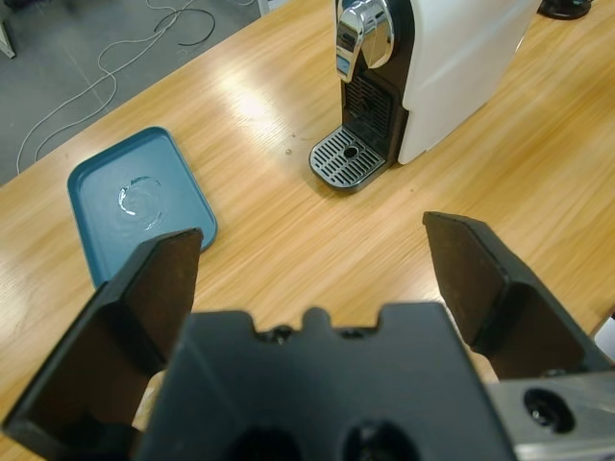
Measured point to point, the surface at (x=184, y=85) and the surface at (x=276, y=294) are 40.1 cm apart.
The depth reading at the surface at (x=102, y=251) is 38.4 cm.
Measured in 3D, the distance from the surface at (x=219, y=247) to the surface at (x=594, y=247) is 44.3 cm.
